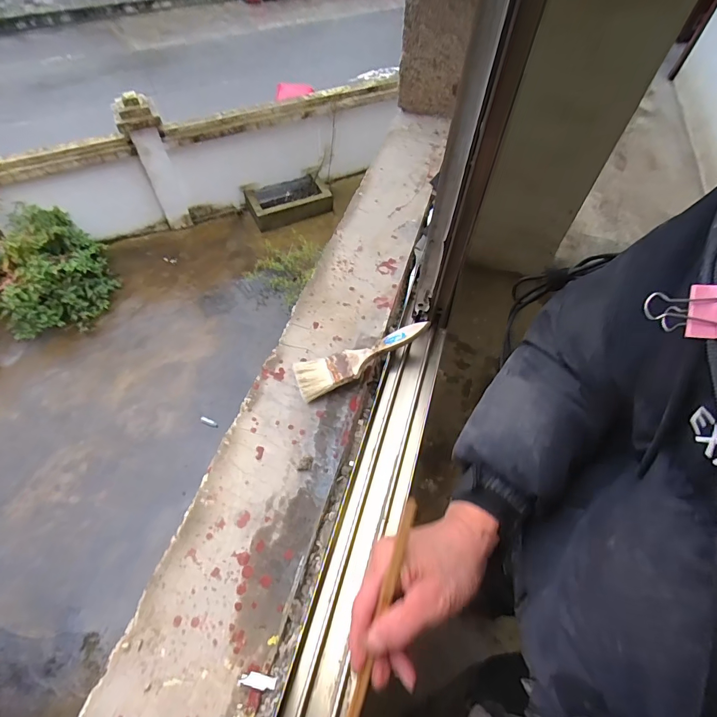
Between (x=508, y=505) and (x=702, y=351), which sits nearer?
(x=702, y=351)

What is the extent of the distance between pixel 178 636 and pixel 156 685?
0.124 ft

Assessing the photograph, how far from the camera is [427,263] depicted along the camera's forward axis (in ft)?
1.601

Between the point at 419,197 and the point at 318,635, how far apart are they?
2.339ft

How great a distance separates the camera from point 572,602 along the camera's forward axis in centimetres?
25.9

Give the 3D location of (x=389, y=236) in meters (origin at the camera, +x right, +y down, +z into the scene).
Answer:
(0.054, -0.214, 0.702)

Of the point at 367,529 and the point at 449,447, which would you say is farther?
the point at 449,447

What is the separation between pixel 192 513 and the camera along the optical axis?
0.439 m

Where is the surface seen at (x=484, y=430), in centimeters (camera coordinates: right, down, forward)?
(11.6, 6.5, 36.7)

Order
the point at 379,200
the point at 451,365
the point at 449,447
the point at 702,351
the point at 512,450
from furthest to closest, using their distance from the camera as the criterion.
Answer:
the point at 451,365, the point at 449,447, the point at 379,200, the point at 512,450, the point at 702,351

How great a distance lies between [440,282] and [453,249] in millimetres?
47

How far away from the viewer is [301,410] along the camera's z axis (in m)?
0.512

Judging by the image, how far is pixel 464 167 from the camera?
392 millimetres

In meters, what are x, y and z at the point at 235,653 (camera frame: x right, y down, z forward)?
(-0.115, 0.274, 0.374)

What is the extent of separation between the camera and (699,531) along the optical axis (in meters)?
0.204

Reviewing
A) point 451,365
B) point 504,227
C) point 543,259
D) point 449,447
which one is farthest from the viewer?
point 543,259

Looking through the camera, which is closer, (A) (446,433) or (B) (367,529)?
(B) (367,529)

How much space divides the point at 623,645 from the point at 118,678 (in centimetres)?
41.5

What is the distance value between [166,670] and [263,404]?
276 mm

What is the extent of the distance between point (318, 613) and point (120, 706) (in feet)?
0.606

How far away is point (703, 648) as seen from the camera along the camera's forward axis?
0.185 m

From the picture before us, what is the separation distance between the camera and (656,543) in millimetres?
210

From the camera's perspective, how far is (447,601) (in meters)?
0.299
